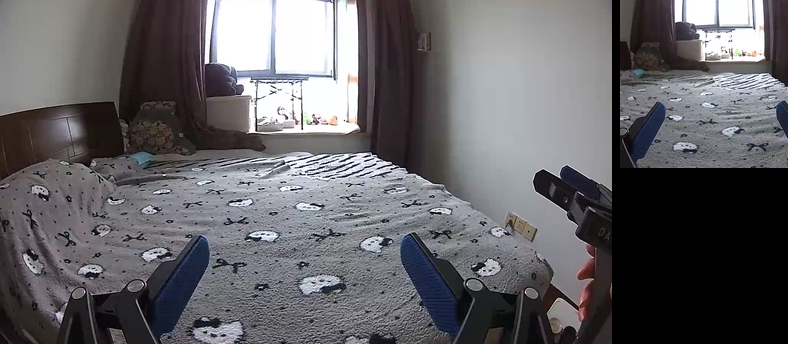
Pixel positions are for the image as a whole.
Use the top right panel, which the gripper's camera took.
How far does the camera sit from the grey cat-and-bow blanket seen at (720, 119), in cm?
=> Roughly 67.7 cm from the viewpoint.
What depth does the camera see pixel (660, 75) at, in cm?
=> Maybe 169.7 cm.
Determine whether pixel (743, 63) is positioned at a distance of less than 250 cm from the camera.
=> yes
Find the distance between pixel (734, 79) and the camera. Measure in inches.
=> Looks like 54.7 in.
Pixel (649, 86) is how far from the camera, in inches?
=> I'd say 49.4 in.
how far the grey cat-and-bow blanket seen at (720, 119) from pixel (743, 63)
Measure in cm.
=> 135.4 cm or so.
